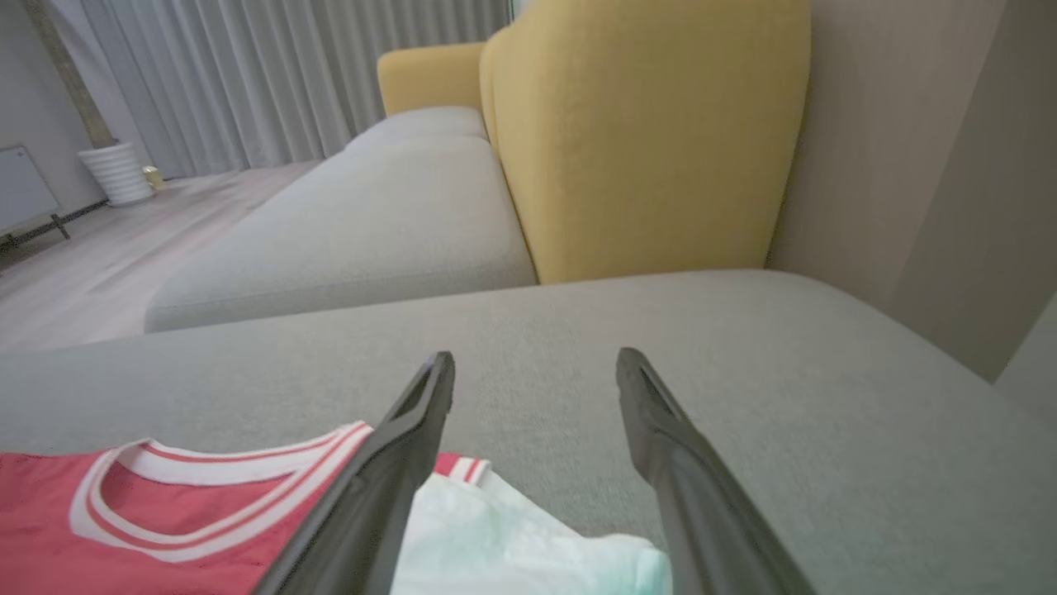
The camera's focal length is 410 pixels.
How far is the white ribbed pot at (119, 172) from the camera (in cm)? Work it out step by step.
True size: about 26.9 cm
Opposite edges: (99, 182), (138, 163)
Size in pixels = sqrt((138 - 99)^2 + (182 - 163)^2) = 43 px
Depth = focal length * true size / size in pixels = 410 * 26.9 / 43 = 256.5 cm
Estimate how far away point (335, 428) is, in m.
0.25
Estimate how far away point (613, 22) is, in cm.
38.9
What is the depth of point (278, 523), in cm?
19.3
